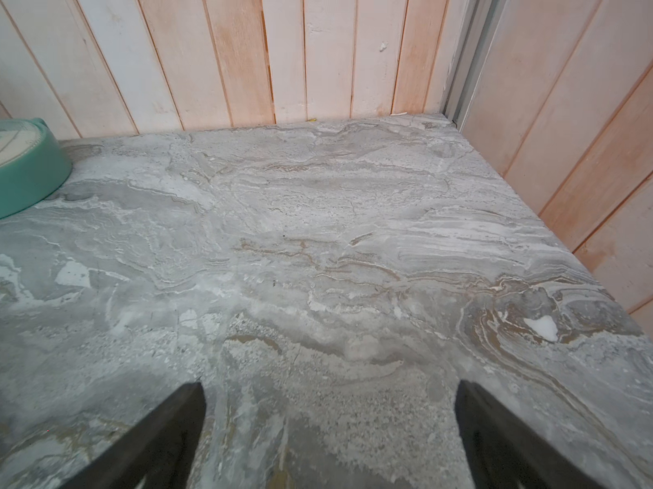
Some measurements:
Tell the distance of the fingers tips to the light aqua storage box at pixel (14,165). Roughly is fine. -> around 35 centimeters
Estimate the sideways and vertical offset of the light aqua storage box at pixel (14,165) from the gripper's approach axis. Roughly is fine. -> left by 30 centimeters and up by 3 centimeters
